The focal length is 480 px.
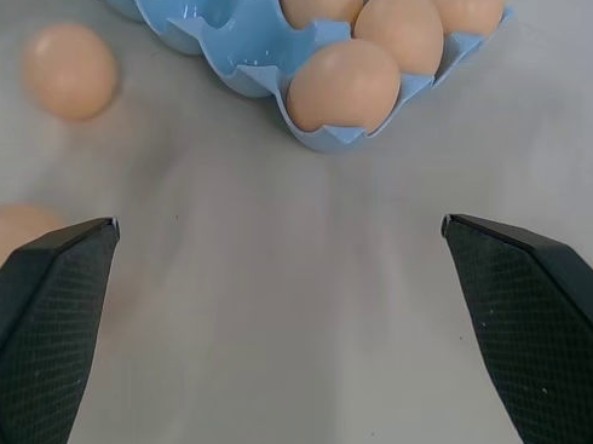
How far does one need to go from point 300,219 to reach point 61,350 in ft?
0.43

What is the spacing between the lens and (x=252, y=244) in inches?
7.25

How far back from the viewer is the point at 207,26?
22.1 cm

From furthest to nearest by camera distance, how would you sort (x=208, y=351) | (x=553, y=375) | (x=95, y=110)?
(x=95, y=110) → (x=208, y=351) → (x=553, y=375)

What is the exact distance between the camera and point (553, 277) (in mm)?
73

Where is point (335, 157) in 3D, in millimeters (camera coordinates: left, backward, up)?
(-18, -219, 29)

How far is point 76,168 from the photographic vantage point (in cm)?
20.2

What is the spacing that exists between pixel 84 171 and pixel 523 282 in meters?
0.18

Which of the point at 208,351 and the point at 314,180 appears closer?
the point at 208,351

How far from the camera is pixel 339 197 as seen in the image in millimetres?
204

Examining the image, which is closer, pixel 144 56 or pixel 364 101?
pixel 364 101

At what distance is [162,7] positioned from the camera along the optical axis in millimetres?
241

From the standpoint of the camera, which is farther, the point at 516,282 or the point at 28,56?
the point at 28,56

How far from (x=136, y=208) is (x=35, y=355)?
133 mm

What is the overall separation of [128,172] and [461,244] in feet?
0.49

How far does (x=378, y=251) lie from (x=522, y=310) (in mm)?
109

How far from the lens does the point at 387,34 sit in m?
0.23

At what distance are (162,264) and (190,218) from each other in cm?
2.4

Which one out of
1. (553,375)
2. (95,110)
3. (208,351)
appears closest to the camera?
(553,375)

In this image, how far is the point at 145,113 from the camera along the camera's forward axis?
228 mm

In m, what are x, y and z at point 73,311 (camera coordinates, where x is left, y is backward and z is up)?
(0.037, -0.076, -0.015)

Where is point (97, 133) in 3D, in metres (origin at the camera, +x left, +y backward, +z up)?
(0.093, -0.215, 0.041)

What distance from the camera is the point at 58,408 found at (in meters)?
0.07
